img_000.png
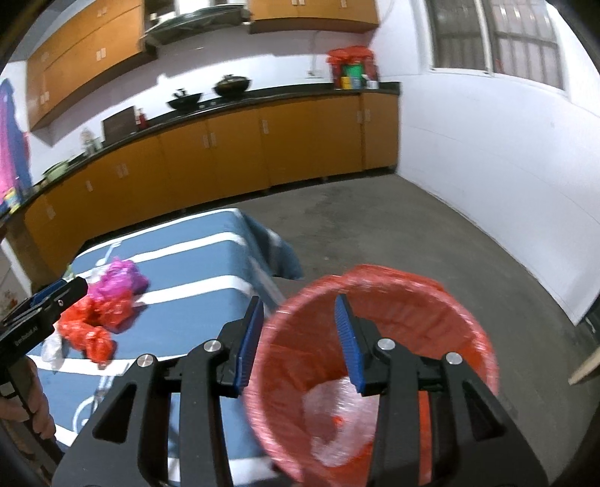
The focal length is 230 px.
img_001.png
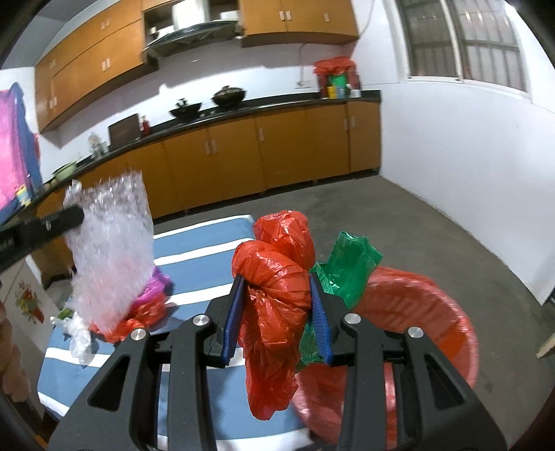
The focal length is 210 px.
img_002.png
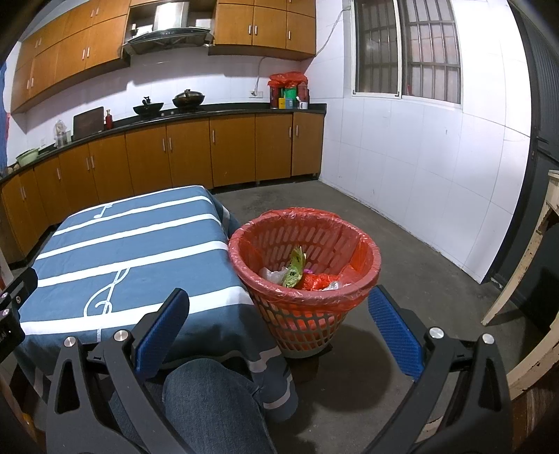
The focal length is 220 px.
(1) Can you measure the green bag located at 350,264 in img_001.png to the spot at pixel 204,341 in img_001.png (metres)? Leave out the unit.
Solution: 0.094
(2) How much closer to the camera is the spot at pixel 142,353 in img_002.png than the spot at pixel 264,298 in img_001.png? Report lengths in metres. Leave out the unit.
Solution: 0.036
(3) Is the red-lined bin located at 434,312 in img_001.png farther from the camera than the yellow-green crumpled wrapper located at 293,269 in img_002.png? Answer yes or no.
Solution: no
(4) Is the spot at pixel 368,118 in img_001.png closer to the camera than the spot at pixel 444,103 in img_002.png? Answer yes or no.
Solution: no
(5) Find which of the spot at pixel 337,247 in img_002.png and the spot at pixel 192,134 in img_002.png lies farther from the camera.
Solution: spot at pixel 192,134 in img_002.png
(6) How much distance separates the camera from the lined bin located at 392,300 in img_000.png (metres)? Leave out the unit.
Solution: 0.301
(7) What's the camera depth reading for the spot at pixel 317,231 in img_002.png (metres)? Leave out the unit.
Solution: 0.516
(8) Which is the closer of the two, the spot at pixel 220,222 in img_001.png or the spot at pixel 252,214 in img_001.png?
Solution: spot at pixel 220,222 in img_001.png
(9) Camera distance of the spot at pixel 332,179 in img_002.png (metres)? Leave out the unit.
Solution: 2.158
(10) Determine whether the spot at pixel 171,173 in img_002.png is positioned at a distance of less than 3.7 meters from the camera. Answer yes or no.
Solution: yes
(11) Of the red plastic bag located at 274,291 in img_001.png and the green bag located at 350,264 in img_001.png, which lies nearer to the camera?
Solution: red plastic bag
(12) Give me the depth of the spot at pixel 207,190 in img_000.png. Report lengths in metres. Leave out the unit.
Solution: 1.650
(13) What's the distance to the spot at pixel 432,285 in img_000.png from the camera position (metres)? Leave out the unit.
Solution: 0.273
